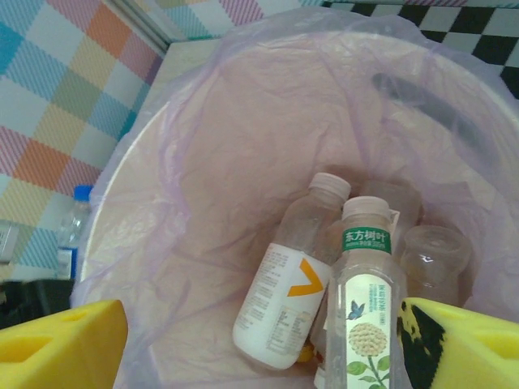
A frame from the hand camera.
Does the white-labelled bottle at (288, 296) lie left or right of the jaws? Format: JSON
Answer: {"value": "right"}
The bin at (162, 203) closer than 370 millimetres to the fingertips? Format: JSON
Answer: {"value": true}
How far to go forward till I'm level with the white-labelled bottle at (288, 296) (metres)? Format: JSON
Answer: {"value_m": 0.143}
